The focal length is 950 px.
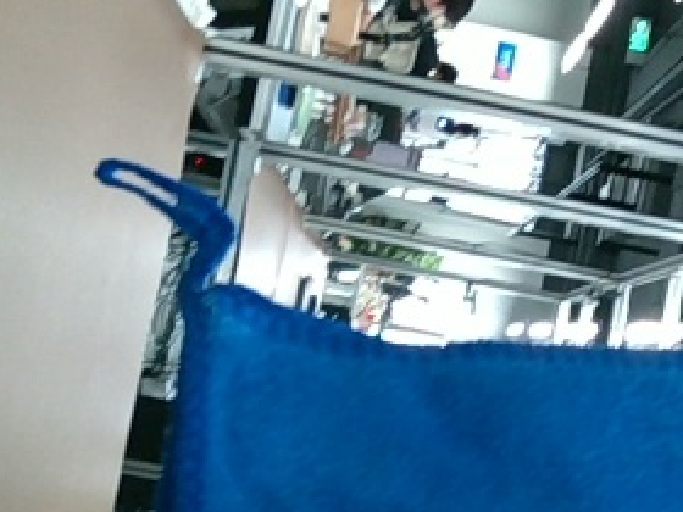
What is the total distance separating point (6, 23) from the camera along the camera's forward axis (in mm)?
874

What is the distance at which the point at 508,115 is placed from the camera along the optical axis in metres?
1.470

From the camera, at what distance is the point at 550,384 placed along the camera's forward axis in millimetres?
175

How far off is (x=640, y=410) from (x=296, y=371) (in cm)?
6.6

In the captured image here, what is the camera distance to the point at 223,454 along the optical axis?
15.6cm

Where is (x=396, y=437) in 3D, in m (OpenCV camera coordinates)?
(0.010, 0.032, 0.165)

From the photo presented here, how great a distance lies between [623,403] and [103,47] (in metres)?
1.029

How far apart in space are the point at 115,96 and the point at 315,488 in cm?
108.0

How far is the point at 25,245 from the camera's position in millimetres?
991

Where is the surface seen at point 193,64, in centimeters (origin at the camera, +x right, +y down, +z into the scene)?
(-21.6, -28.6, 150.0)

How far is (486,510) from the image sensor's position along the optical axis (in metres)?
0.161

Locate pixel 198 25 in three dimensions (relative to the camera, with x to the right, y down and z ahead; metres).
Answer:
(-0.204, -0.338, 1.469)

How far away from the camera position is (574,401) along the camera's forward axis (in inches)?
6.85

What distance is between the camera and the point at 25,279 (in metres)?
1.004

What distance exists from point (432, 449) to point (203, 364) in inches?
1.66

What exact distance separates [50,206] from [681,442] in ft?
3.100

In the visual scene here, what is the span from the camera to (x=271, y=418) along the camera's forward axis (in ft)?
0.529
